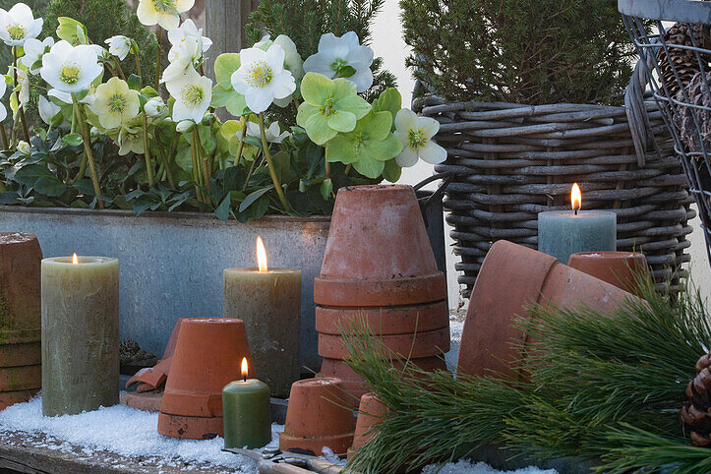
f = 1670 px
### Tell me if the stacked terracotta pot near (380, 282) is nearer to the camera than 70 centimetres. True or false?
False

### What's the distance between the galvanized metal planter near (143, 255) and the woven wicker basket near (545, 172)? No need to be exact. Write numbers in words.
Thirty-nine centimetres

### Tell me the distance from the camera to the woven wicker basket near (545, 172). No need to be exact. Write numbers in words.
One hundred fifty-nine centimetres

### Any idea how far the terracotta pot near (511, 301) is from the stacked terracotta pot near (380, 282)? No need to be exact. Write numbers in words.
Eleven centimetres

